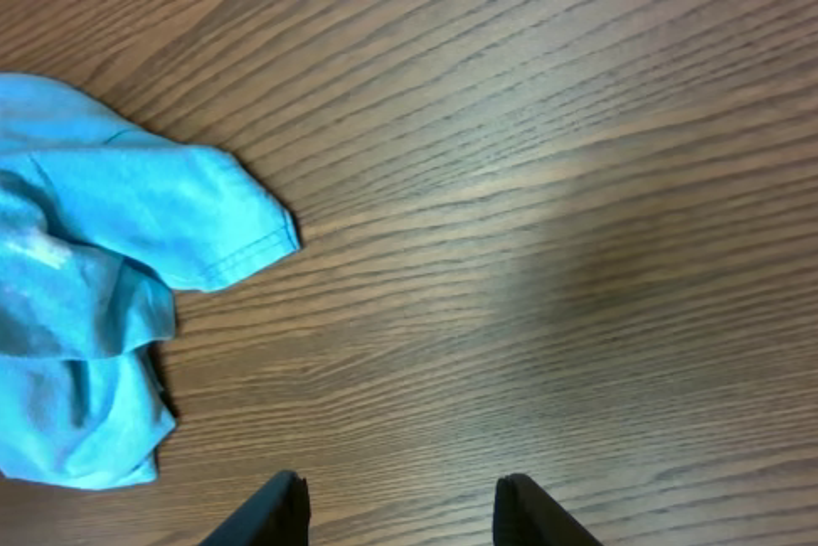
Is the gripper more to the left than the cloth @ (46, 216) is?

no

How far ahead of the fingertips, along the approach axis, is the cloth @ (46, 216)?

Still 8.0 inches.

